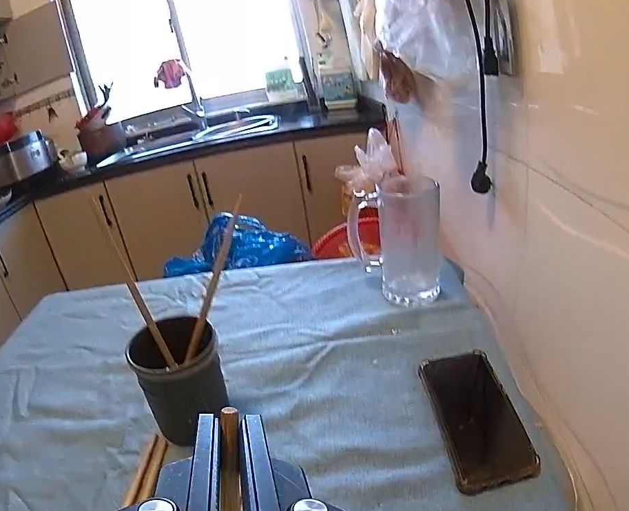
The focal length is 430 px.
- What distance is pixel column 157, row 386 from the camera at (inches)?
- 12.8 inches.
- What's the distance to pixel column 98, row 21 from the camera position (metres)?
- 1.755 metres.
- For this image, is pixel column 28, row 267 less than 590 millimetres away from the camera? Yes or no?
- No.
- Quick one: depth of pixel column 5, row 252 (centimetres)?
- 126.9 centimetres.
